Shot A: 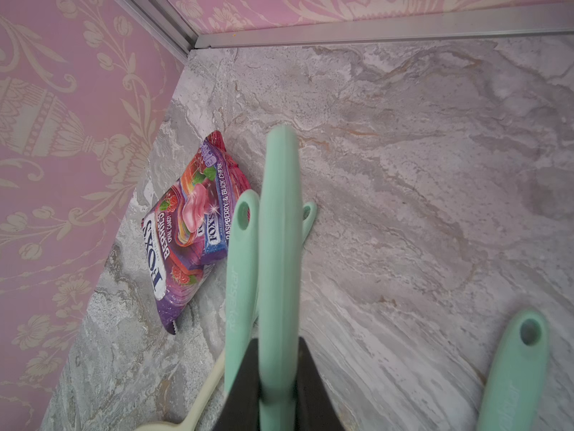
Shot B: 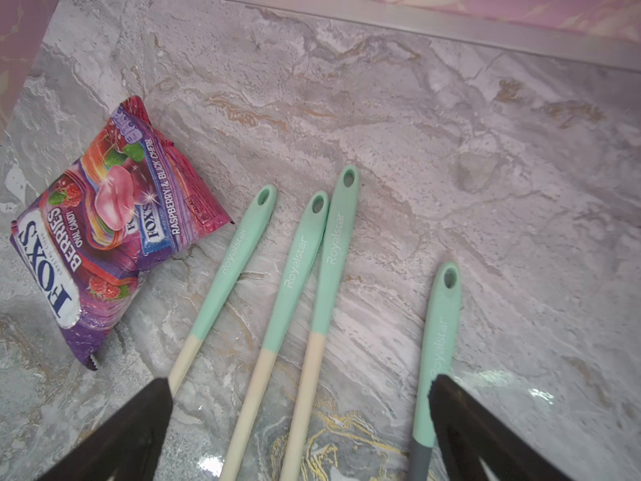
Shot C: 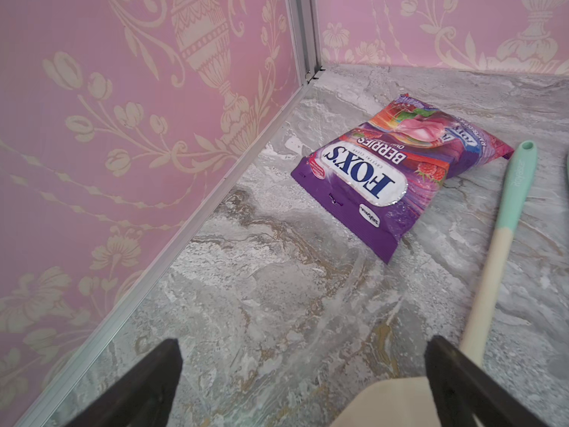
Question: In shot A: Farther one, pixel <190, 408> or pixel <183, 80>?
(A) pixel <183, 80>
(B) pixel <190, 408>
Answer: A

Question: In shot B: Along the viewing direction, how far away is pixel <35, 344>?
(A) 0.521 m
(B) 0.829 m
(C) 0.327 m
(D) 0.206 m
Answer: D

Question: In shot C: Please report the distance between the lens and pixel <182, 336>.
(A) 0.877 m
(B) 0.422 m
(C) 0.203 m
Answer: C

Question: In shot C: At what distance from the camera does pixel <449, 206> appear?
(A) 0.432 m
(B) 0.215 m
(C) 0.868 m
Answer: B

